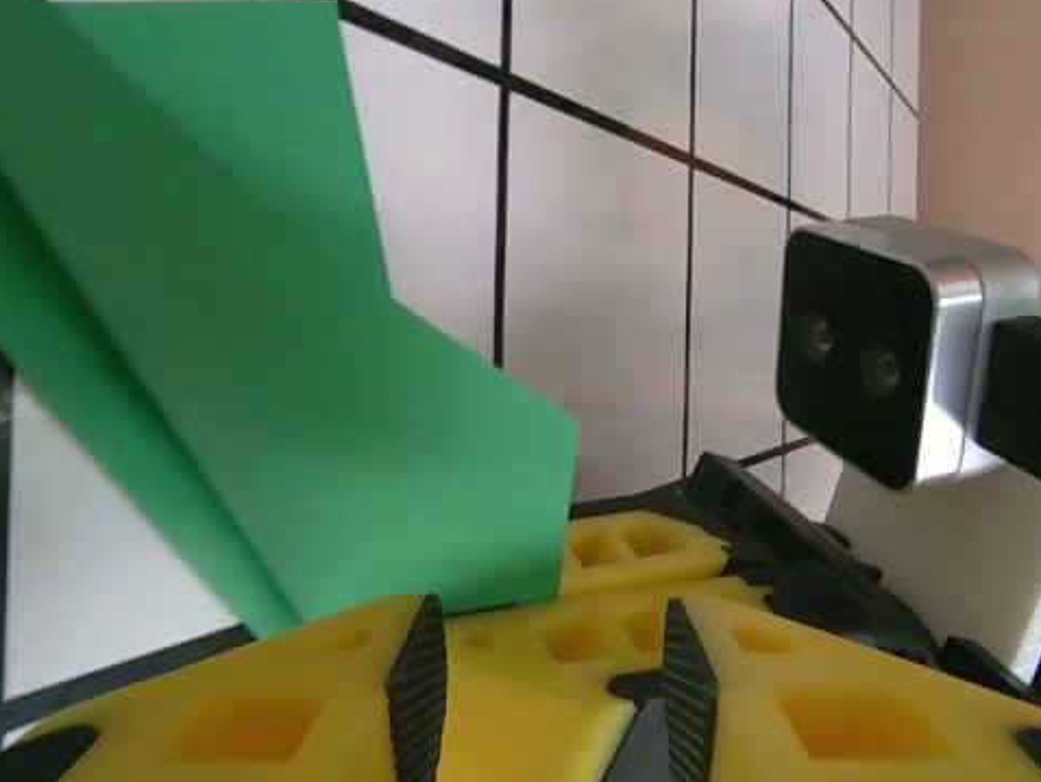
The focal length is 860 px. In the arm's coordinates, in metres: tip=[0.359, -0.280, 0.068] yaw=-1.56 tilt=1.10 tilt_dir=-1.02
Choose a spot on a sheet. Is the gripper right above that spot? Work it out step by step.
Sheet: at (242, 382)
Spot straight below the gripper: (212, 561)
Error right in the image: about -0.003 m
Error up in the image: about 0.027 m
Image right, in the arm's axes = (cos(yaw), sin(yaw)) = (cos(-1.56), sin(-1.56)) = (0.011, -1.000)
Image up, in the arm's axes = (-sin(yaw), cos(yaw)) = (1.000, 0.011)
Move = error right * image right + error up * image up = -0.003 * (0.011, -1.000) + 0.027 * (1.000, 0.011) = (0.027, 0.003) m
New position = tip + move = (0.359, -0.280) + (0.027, 0.003) = (0.386, -0.277) m
Distance to move = sqrt(0.027^2 + 0.003^2) = 0.027 m
Lined up (within 0.02 m)? 0.027 >= 0.02, so no
